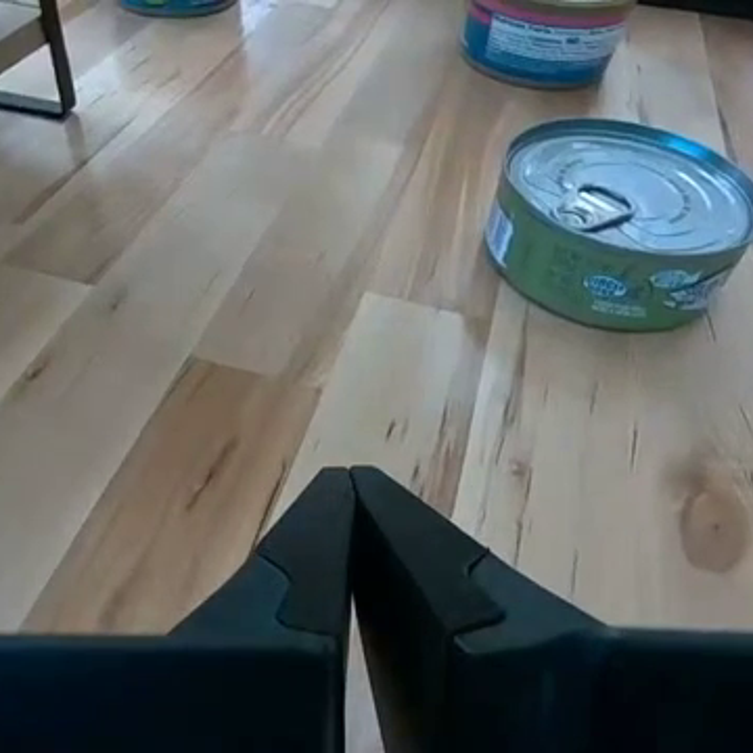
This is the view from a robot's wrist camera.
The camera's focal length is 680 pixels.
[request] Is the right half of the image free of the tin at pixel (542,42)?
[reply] no
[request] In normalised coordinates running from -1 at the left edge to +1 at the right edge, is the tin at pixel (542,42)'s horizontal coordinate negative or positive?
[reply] positive
